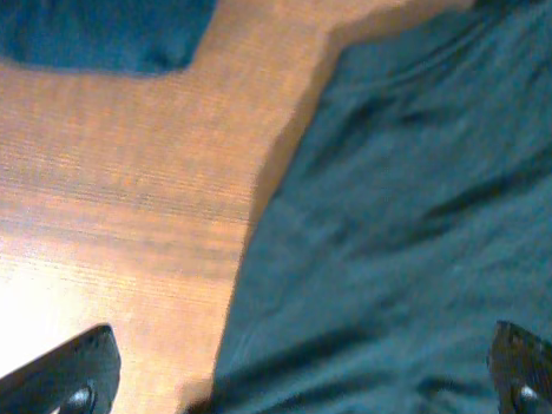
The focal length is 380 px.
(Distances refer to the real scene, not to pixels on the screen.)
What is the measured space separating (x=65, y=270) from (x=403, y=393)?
8.33 inches

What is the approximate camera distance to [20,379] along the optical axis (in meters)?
0.07

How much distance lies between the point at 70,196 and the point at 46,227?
20mm

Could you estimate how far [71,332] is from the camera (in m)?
0.21

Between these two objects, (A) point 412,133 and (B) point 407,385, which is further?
(B) point 407,385

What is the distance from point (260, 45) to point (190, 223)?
10.2 cm

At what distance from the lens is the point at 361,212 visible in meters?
0.22

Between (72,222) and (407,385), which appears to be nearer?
(72,222)

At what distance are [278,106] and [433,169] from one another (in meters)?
0.10

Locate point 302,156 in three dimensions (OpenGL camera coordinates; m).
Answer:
(0.015, 0.028, -0.212)

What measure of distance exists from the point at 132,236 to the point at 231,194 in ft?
0.19

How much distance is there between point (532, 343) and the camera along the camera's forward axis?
0.07 meters

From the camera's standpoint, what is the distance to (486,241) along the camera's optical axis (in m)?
0.23

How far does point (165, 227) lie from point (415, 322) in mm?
159

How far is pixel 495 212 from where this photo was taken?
225 millimetres

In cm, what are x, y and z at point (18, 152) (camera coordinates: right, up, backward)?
(-12.9, 2.7, -20.1)

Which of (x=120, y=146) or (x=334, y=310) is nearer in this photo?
(x=120, y=146)

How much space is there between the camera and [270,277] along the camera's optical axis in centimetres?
22.0

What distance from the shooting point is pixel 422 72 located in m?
0.21

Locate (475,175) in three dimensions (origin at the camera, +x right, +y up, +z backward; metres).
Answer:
(0.120, 0.019, -0.222)

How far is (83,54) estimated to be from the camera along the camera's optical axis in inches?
6.52
